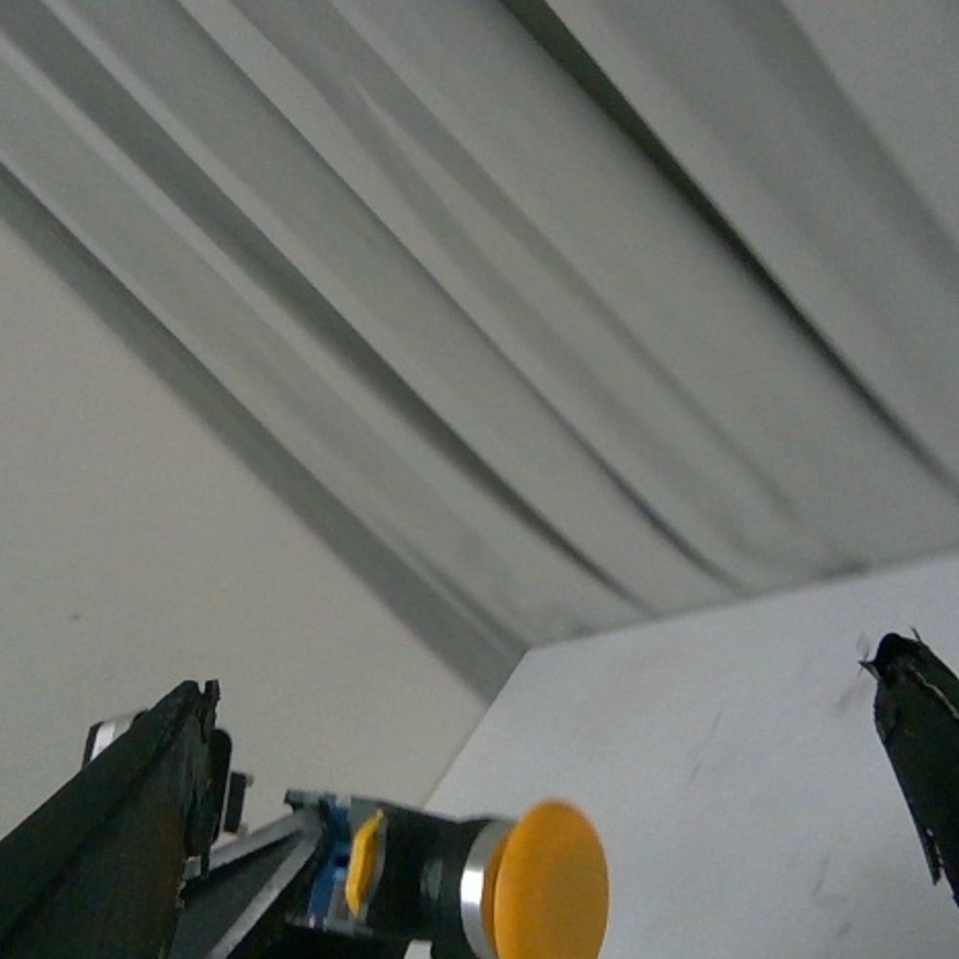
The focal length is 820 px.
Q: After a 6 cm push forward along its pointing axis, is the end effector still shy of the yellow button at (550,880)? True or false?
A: false
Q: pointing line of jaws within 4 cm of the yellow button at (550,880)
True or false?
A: false
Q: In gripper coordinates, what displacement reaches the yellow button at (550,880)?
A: right 1.3 cm; down 7.9 cm; forward 2.8 cm
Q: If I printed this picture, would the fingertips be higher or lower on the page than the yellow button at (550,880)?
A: higher
